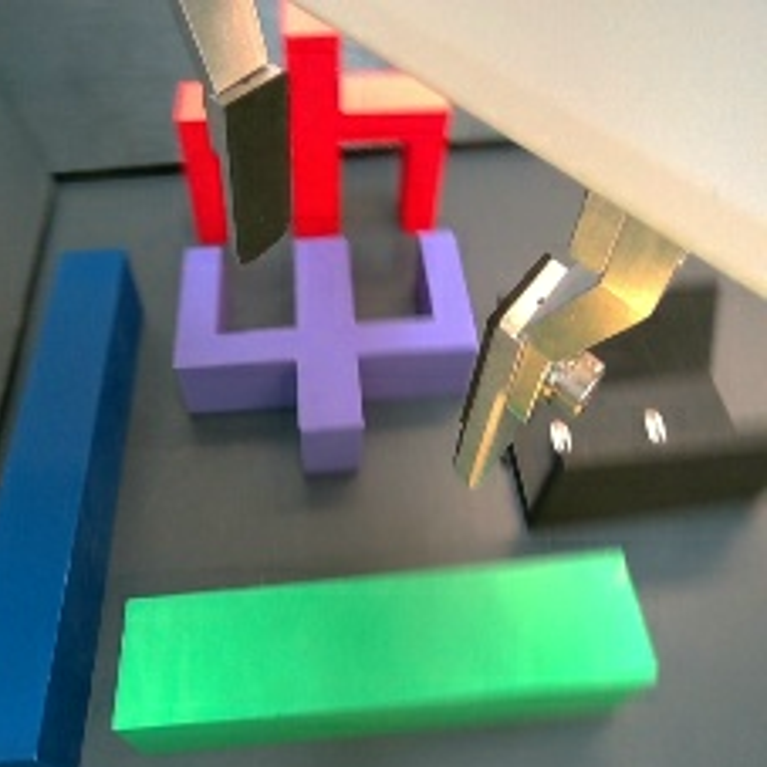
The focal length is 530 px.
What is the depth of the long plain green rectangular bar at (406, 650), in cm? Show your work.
Real size ≈ 19.8 cm
Edges: (118, 681), (643, 626)
Size in pixels = √((643 - 118)² + (681 - 626)²) = 528 px
Depth = focal length · real size / size in pixels = 530 · 19.8 / 528 = 19.9 cm
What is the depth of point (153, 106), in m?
0.37
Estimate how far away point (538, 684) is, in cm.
19.2
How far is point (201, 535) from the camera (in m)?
0.26
